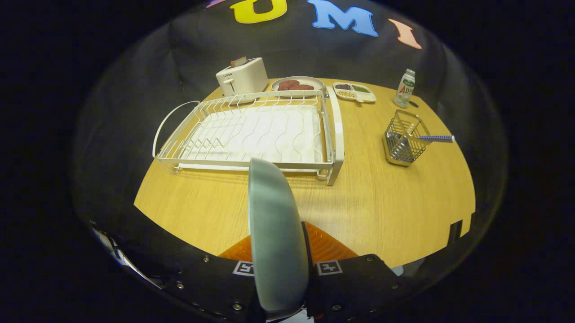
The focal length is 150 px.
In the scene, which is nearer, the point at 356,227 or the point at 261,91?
the point at 356,227

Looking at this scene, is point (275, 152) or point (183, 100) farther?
point (183, 100)

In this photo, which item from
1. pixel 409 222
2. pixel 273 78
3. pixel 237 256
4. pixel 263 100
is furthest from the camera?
pixel 273 78

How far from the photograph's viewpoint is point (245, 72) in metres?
0.346

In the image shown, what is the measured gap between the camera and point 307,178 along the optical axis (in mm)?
267

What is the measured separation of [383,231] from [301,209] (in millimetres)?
153

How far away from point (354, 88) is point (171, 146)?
645 mm

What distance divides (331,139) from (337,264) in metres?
0.194

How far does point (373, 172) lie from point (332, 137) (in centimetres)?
12.3

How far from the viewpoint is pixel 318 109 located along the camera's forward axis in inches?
14.59

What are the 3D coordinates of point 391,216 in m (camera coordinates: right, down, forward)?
(0.178, 0.101, 0.206)

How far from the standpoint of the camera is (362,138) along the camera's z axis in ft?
1.038

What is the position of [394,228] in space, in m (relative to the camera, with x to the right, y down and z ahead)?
(0.181, 0.124, 0.191)

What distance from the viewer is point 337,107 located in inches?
7.76

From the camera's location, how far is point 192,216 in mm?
235

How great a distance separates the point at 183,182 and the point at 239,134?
0.654ft

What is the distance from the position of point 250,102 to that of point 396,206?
1.725ft

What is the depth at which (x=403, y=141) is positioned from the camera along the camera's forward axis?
234mm

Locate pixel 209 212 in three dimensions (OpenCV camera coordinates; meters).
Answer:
(-0.157, 0.100, 0.238)

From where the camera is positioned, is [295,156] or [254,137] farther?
[254,137]

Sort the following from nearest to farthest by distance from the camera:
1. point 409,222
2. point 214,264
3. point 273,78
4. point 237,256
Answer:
point 214,264 < point 237,256 < point 409,222 < point 273,78

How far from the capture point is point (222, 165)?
0.240 metres

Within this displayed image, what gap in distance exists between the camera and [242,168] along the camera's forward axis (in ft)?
0.903
